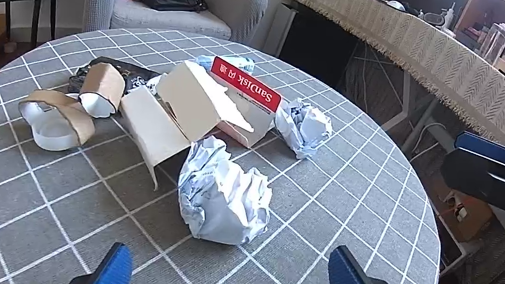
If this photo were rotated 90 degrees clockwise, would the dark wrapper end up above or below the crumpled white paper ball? above
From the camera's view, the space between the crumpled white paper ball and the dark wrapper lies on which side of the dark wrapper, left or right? right
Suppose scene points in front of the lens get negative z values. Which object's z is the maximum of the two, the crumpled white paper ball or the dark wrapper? the crumpled white paper ball
